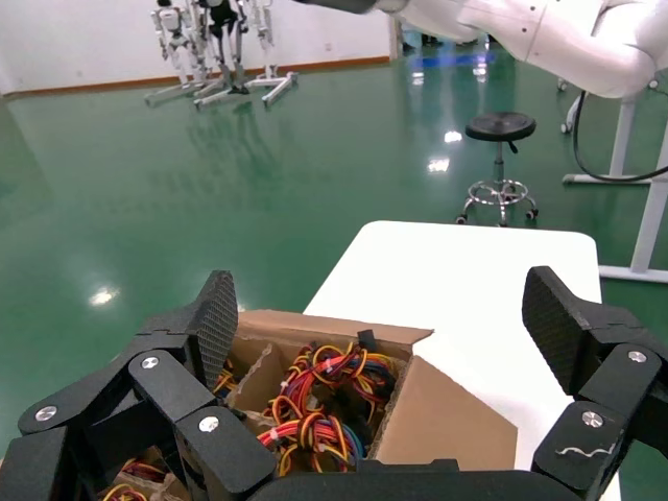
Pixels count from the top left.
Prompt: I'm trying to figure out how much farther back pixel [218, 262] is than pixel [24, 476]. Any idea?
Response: Roughly 241.2 cm farther from the camera.

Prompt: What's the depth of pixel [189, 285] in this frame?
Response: 235.9 cm, roughly.

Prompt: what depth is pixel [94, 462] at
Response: Its depth is about 10.1 cm.

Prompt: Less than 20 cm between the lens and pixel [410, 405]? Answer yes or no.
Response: no

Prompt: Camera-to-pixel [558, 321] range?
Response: I'd estimate 12.9 cm.

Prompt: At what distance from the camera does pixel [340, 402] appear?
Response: Roughly 48.0 cm.

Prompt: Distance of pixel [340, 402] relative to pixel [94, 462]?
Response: Around 40.0 cm, point to point.

